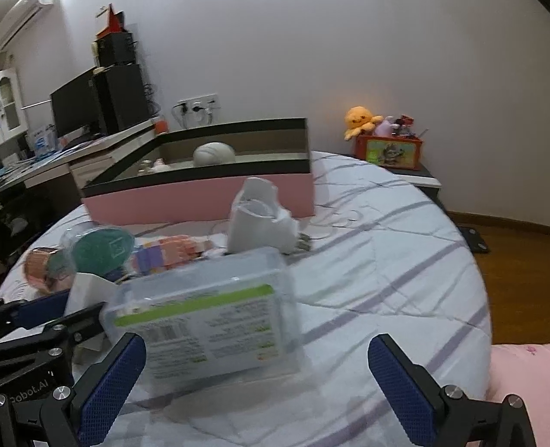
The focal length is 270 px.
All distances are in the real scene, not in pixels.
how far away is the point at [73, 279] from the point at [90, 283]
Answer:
They're about 4.3 inches apart.
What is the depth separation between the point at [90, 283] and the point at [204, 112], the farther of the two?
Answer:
Approximately 49.1 inches.
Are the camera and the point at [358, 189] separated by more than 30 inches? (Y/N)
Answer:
N.
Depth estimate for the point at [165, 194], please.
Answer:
Close to 10.2 inches.
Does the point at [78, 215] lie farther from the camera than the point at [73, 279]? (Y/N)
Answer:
Y.
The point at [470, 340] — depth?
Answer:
It's roughly 4.7 inches from the lens.
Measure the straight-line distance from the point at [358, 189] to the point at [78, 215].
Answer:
Around 15.6 inches, point to point.
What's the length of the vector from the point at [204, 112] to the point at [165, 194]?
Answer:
~51.1 inches
